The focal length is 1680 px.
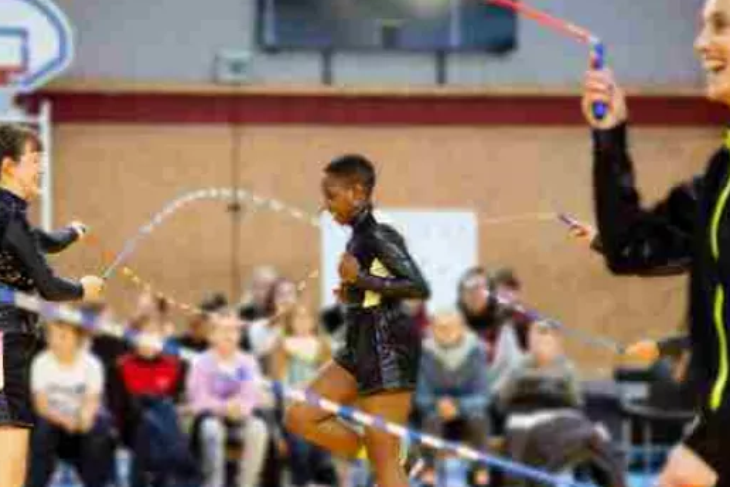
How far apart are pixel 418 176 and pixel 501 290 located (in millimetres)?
4221

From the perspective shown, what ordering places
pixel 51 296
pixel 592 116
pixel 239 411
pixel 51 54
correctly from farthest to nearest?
pixel 51 54, pixel 239 411, pixel 51 296, pixel 592 116

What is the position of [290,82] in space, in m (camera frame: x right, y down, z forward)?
(-0.75, -1.62, 16.99)

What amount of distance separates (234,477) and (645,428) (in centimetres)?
338

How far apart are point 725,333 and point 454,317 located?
8210mm

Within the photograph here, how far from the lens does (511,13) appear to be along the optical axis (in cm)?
1711

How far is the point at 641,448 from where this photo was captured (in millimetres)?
12775

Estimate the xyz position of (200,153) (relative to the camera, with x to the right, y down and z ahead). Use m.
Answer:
(-1.67, -0.91, 16.99)

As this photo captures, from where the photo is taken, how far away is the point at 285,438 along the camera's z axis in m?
11.1

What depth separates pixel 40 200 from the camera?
52.9ft

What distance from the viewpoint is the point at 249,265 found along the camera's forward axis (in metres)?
17.0

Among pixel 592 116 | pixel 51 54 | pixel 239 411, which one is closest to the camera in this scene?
pixel 592 116

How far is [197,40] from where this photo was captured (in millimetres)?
16988

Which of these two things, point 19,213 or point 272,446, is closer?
point 19,213

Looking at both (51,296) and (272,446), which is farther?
(272,446)

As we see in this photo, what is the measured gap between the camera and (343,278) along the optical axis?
717 cm

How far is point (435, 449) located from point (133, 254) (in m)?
6.60

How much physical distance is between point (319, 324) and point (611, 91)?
9.83 meters

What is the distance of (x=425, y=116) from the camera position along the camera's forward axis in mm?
17212

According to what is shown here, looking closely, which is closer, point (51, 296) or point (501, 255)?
point (51, 296)

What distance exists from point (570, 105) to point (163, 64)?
4.21m

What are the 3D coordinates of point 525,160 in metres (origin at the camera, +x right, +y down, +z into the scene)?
(1.66, -0.86, 17.42)

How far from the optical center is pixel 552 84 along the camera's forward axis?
17.4 meters
